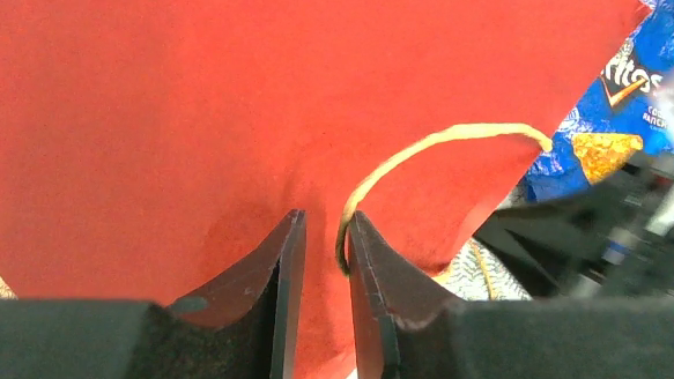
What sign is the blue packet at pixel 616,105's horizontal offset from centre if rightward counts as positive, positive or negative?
positive
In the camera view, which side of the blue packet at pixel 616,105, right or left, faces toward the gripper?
left
